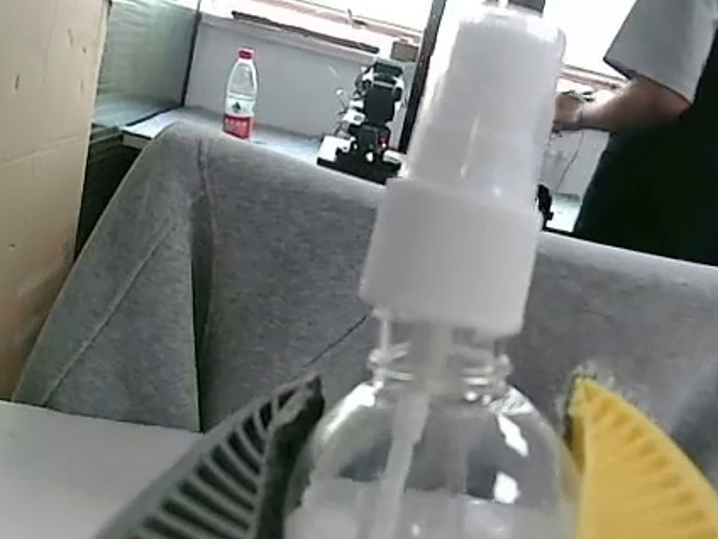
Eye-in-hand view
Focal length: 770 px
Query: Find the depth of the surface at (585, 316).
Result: 48.2cm from the camera.
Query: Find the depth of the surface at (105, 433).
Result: 41.0cm from the camera.
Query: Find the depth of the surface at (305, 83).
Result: 221.6cm from the camera.
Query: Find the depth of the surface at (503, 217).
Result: 12.0cm from the camera.
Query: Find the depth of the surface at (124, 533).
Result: 11.0cm from the camera.
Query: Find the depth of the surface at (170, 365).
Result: 46.9cm from the camera.
